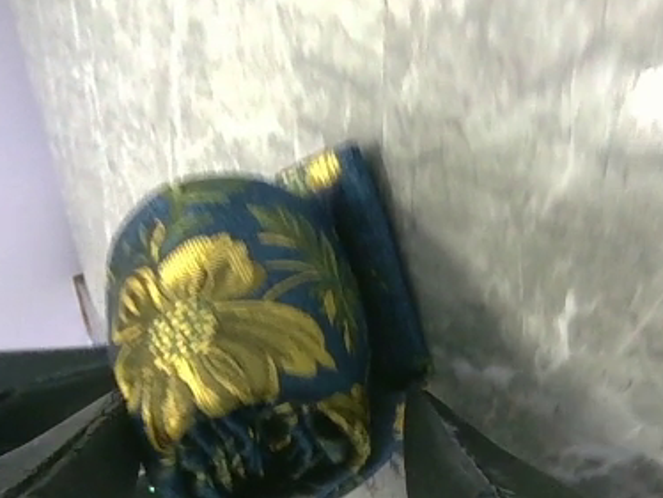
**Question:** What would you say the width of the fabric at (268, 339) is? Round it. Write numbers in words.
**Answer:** Six centimetres

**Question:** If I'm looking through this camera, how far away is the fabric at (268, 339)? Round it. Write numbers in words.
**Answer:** Thirteen centimetres

